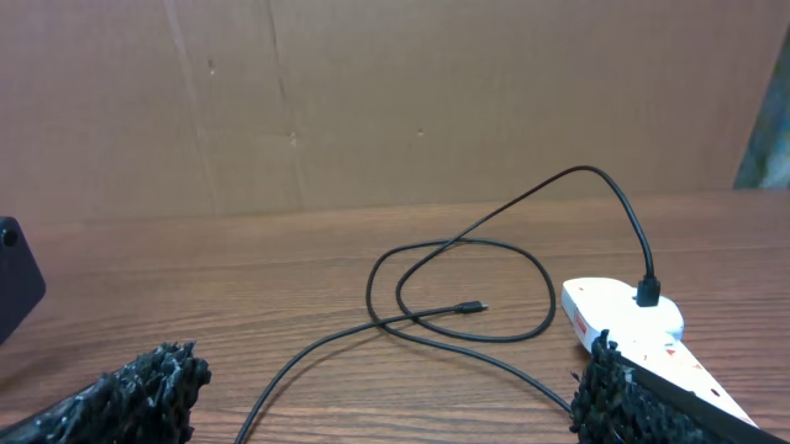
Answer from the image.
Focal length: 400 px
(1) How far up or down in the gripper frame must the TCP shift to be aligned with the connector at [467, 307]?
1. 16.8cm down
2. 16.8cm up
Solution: 1
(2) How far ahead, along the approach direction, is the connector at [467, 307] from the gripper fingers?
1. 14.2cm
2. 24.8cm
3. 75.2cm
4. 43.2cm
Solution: 2
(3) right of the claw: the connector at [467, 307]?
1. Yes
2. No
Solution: 1
